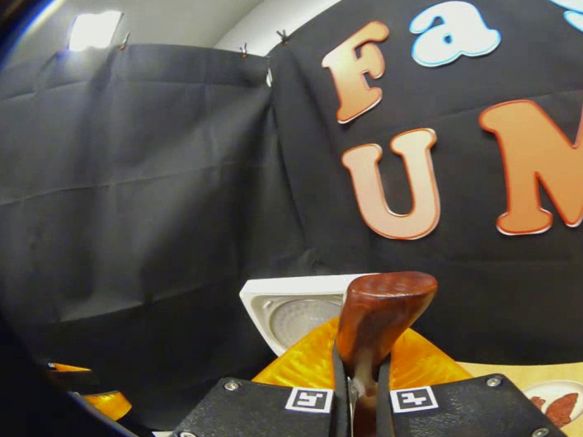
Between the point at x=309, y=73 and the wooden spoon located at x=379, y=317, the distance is 38.4 in.
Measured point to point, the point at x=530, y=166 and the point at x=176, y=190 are 38.9 in apart.
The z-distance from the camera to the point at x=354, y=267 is 31.5 in.
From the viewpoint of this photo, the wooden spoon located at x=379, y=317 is 3.1 in away.
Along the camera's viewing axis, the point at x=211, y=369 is 35.2 in out.
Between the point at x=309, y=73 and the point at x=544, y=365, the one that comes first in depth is the point at x=544, y=365.
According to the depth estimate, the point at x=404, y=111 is 21.6 in from the camera.
